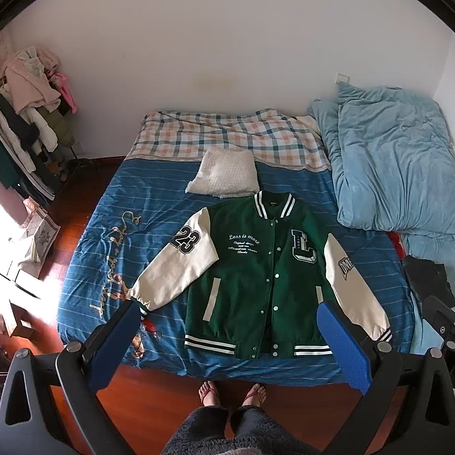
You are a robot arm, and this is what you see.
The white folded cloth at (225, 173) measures 24.9cm across.
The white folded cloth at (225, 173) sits 85.6cm from the camera.
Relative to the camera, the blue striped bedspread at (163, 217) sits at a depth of 81.4cm.
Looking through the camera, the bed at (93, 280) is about 65.3cm away.
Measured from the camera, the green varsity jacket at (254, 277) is 66.9cm away.
